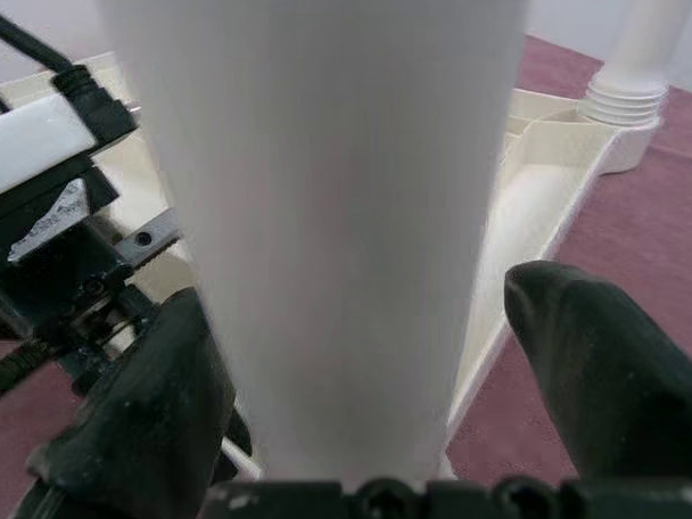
1. Hey, which is nearer the camera, point [402, 217] or point [575, 253]? Return JSON.
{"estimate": "point [402, 217]"}
2. Tell me how far into the scene point [530, 302] sits, measured from the camera. I need it in centimeters. Return JSON.
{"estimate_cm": 9.0}
3. depth from camera for point [280, 129]
I need it in centimeters. Return JSON.
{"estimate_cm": 4.8}
4. How far away does point [592, 426] sit from the point where this was shot? I need it in centimeters. Return JSON.
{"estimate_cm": 7.1}
5. camera to point [609, 348] distance pls
I need it in centimeters. Return JSON.
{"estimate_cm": 7.0}
